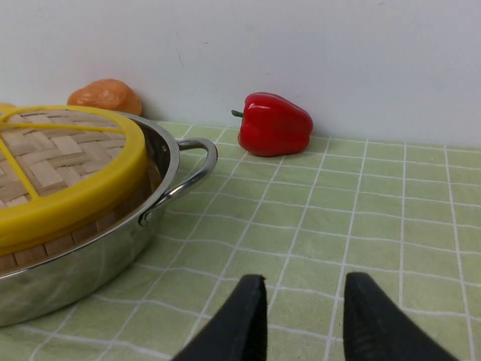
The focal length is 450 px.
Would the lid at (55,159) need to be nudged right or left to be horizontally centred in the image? right
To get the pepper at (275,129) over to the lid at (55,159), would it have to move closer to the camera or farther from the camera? closer
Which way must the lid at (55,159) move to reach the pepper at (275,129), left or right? right
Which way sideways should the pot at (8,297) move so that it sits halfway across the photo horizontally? right
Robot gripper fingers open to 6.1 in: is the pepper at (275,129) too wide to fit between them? No.
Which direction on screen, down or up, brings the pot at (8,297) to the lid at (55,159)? up
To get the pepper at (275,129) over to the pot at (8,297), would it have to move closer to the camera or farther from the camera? closer
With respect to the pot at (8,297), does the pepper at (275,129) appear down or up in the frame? up
